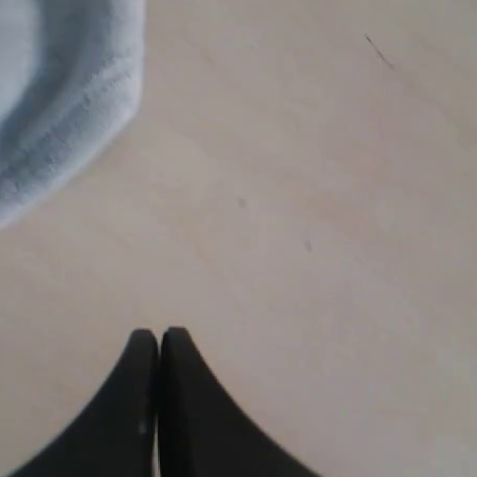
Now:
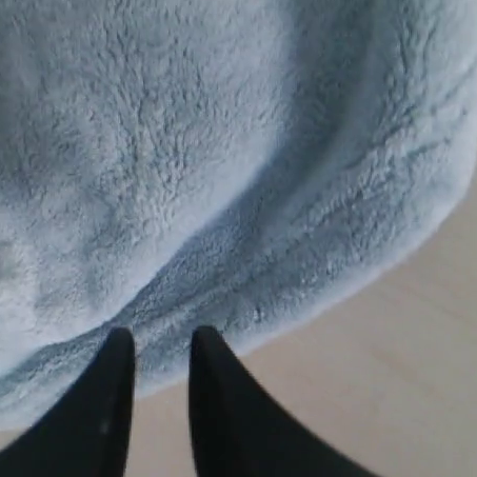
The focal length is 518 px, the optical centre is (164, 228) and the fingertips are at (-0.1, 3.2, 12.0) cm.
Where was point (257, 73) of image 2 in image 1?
[24, 25]
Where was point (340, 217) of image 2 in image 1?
[76, 112]
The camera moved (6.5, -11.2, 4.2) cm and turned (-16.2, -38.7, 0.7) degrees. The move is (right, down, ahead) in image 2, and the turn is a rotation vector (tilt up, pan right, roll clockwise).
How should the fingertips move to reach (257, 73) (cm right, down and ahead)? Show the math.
In image 1: (24, 25)
Lens distortion: small
Corrected for the turn = (24, 25) rotated by (16.2, 38.7, -0.7) degrees = (396, -194)
Parallax in y = -194 − 73 = -267 px
Pixels from centre = -194 − 228 = -422 px
Depth = (focal length × move down − pixels from centre × move ahead) ÷ parallax = (518 × (-11.2) − (-422) × 4.2) ÷ (-267) = (-5801.6 − (-1772.4)) ÷ (-267) = -4029.2 ÷ (-267) = 15.1 cm
Right of the camera = (x − centre x) × depth ÷ focal length = (257 − 164) × 15.1 ÷ 518 = 2.7 cm
Down from the camera = (y − centre y) × depth ÷ focal length = (73 − 228) × 15.1 ÷ 518 = -4.5 cm
Offset = (right, down, depth) − fingertips = (2.7, -4.5, 15.1) − (-0.1, 3.2, 12.0) = (2.8, -7.7, 3.1) cm
Would closing now pinch that exact spot? no
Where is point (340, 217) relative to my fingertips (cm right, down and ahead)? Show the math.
In image 1: (76, 112)
Lens distortion: small
Corrected for the turn = (76, 112) rotated by (16.2, 38.7, -0.7) degrees = (464, -93)
Parallax in y = -93 − 217 = -310 px
Pixels from centre = -93 − 228 = -321 px
Depth = (focal length × move down − pixels from centre × move ahead) ÷ parallax = (518 × (-11.2) − (-321) × 4.2) ÷ (-310) = (-5801.6 − (-1348.2)) ÷ (-310) = -4453.4 ÷ (-310) = 14.4 cm
Right of the camera = (x − centre x) × depth ÷ focal length = (340 − 164) × 14.4 ÷ 518 = 4.9 cm
Down from the camera = (y − centre y) × depth ÷ focal length = (217 − 228) × 14.4 ÷ 518 = -0.3 cm
Offset = (right, down, depth) − fingertips = (4.9, -0.3, 14.4) − (-0.1, 3.2, 12.0) = (5.0, -3.5, 2.4) cm
Would closing now pinch that exact spot? no
